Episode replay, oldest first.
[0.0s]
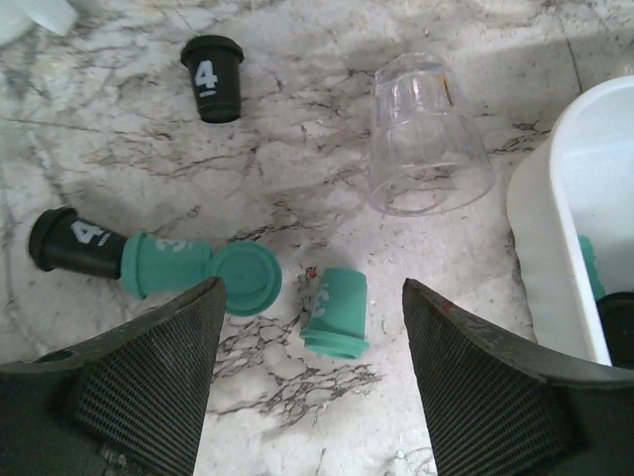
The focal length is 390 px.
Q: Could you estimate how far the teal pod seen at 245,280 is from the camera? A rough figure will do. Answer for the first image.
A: 185 millimeters
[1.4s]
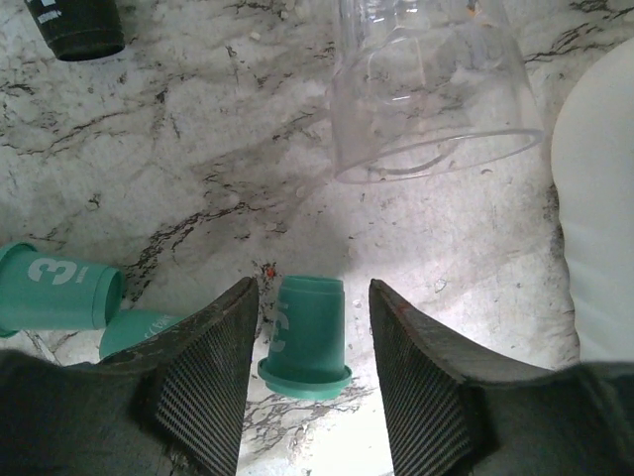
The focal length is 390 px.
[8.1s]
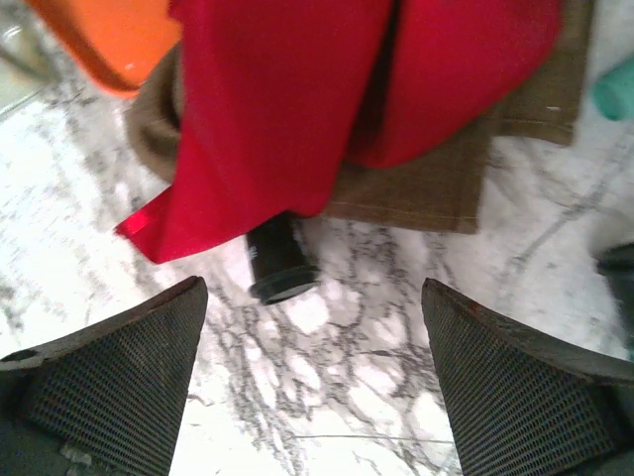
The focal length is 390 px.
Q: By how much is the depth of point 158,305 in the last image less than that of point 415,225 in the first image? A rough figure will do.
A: 123 millimeters
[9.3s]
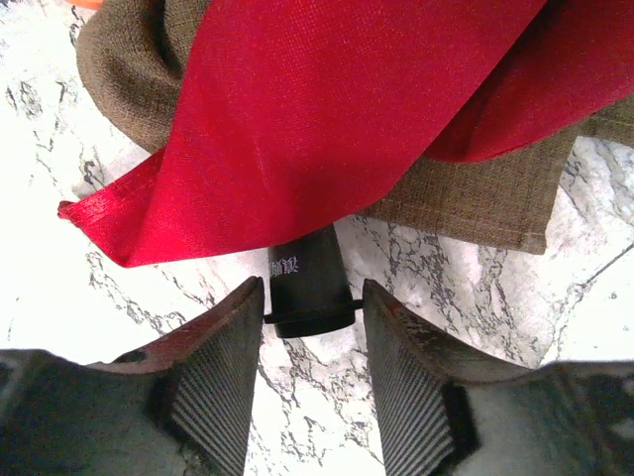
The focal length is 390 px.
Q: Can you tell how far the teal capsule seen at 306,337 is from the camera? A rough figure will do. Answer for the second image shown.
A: 138 millimeters
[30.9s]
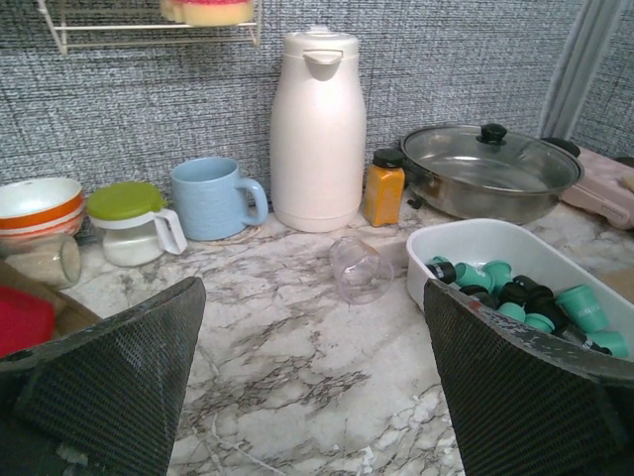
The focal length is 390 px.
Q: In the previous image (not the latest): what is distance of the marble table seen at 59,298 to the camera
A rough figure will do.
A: 156 millimeters
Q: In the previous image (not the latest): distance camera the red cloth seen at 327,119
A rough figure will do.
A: 85 millimeters
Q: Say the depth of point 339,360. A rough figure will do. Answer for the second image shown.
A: 142 millimeters
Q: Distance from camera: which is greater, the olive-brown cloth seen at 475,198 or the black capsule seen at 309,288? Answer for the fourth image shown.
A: the olive-brown cloth
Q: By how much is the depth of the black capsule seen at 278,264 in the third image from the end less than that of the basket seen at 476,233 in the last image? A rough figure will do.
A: 299 millimeters
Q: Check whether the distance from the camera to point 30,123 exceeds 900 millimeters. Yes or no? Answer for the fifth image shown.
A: no
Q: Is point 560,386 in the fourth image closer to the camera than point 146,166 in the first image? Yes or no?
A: yes
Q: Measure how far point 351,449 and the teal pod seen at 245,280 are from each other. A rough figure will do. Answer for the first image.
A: 111 millimeters
